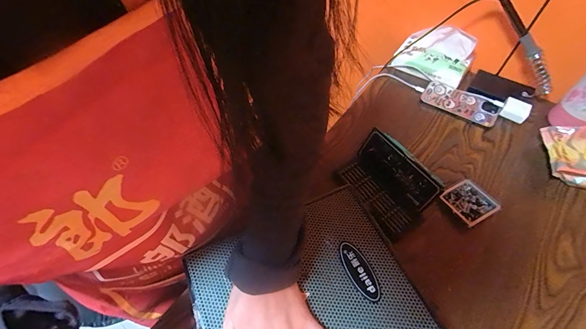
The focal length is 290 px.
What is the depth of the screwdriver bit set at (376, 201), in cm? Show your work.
Edges: (350, 161), (410, 231)
Real span ≈ 15.0 cm
Span in pixels = √((410 - 350)² + (231 - 161)²) = 92 px
Depth = focal length × real span / span in pixels = 290 × 15.0 / 92 = 47.3 cm
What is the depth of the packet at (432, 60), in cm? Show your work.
Edges: (404, 41), (469, 66)
Real span ≈ 14.7 cm
Span in pixels = √((469 - 404)² + (66 - 41)²) = 70 px
Depth = focal length × real span / span in pixels = 290 × 14.7 / 70 = 60.9 cm
